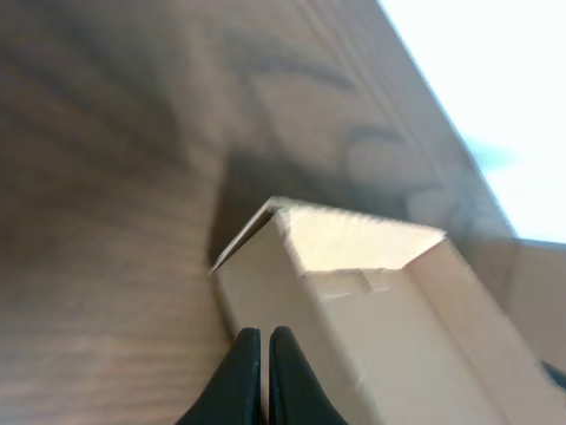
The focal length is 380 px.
Along the viewing direction, how far away is the surface at [153, 159], in mm? Number only.
133
So how far away from us is the surface at [263, 86] in this picture, in mm? Number only.
174
depth of the surface at [262, 85]
(Unit: mm) Number only.
174
Which one is more in the foreground, the surface at [526, 328] or the surface at [403, 96]?
surface at [403, 96]
What is the depth value of the surface at [369, 259], in mm? Number only.
234
Find the distance between the surface at [511, 247] and the camera. (Unit: mm) Number only.
798
